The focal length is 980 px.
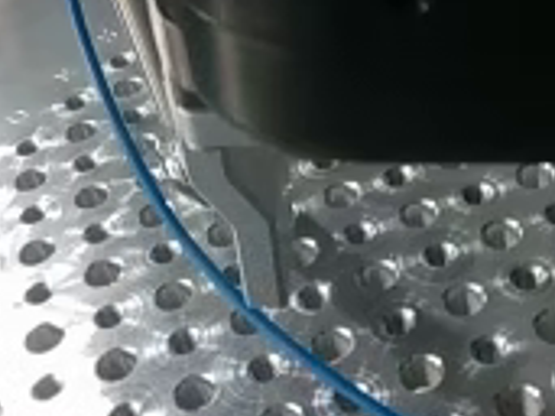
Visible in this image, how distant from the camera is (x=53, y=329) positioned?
21.8 centimetres

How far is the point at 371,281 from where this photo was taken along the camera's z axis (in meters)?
0.208

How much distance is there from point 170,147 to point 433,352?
9.9 cm

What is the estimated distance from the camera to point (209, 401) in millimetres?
194

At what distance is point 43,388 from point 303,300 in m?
0.055

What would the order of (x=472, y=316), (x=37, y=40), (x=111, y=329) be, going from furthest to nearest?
(x=37, y=40), (x=111, y=329), (x=472, y=316)

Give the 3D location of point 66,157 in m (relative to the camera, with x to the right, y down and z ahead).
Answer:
(-0.054, -0.013, 0.264)

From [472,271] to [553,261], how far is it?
17 mm

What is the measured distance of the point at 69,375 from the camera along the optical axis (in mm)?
208

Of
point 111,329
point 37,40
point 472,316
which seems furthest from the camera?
point 37,40

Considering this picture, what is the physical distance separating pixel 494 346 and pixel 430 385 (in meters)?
0.015

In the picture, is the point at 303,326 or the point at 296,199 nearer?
the point at 303,326

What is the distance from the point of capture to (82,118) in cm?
27.5

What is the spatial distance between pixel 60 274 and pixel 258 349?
2.21 inches

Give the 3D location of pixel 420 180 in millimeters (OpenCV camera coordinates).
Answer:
(33, -6, 226)

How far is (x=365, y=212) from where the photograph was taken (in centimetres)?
22.2

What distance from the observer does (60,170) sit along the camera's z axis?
0.260 m

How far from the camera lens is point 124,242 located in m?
0.234

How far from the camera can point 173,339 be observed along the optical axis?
8.19 inches

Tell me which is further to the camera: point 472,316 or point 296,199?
point 296,199

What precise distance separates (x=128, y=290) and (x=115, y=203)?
3.1cm

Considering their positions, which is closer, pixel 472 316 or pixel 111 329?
pixel 472 316

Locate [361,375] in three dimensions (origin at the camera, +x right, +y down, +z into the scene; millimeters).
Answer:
(16, 32, 189)
